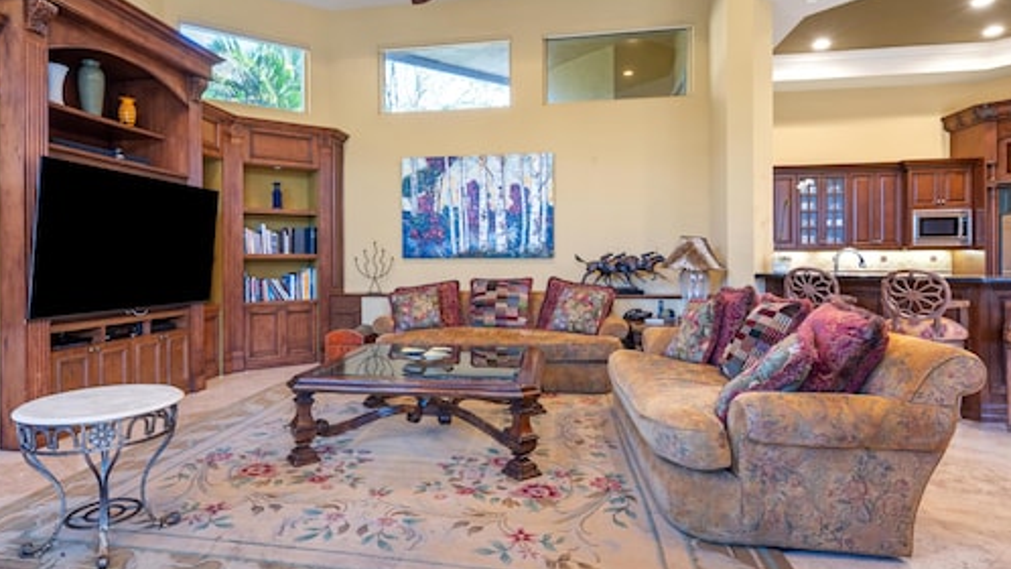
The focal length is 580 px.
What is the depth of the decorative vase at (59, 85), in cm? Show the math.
Edge pixels: (59, 62), (54, 104)
Real size ~ 27.6 cm
Size in pixels = sqrt((59 - 54)**2 + (104 - 62)**2) = 42 px
Distance = focal length * real size / size in pixels = 580 * 27.6 / 42 = 381.1 cm
